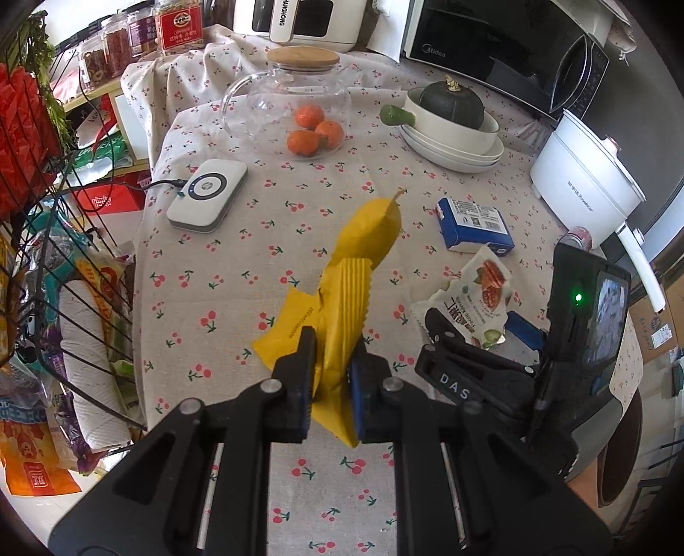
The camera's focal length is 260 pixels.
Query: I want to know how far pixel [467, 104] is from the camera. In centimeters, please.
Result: That's 27.3 centimeters.
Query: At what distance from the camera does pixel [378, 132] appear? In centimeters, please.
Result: About 35.1 centimeters from the camera.
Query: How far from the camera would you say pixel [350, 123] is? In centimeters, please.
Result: Roughly 35.7 centimeters from the viewpoint.
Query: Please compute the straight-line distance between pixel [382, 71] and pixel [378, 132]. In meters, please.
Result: The distance is about 0.118 meters.
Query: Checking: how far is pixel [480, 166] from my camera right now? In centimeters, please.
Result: Approximately 30.5 centimeters.
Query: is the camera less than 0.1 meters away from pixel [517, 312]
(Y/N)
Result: N.
